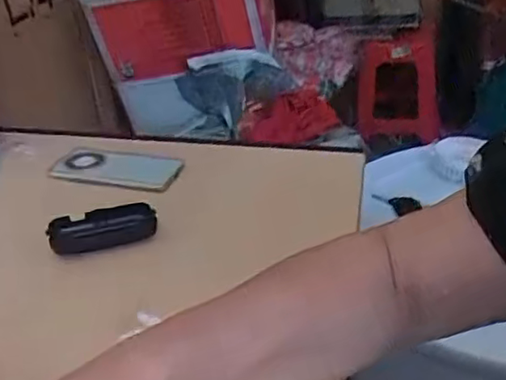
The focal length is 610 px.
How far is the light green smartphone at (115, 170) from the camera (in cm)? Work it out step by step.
Edges: (54, 162), (177, 176)
True size parallel to the image plane ≈ 16.2 cm
Size in pixels = sqrt((177 - 54)^2 + (176 - 162)^2) = 124 px
Distance = focal length * true size / size in pixels = 610 * 16.2 / 124 = 79.7 cm
